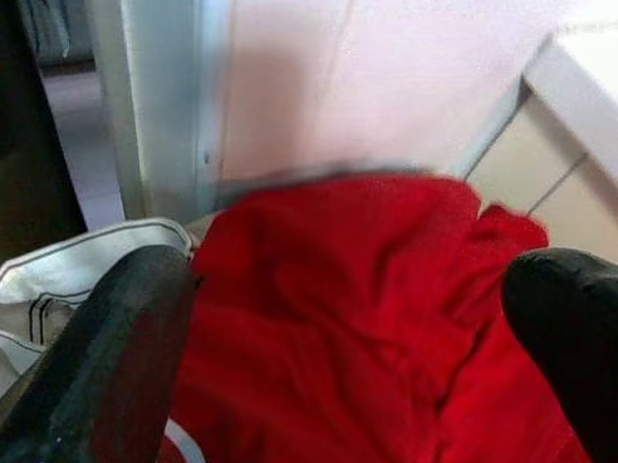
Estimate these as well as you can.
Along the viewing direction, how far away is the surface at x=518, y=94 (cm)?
33 centimeters

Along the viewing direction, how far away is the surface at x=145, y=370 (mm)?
72 millimeters

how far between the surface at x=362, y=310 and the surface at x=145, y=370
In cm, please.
17 centimeters

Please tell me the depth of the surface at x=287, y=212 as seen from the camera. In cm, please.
27 centimeters

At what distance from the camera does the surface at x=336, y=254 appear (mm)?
250 millimeters

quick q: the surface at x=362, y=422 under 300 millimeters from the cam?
yes

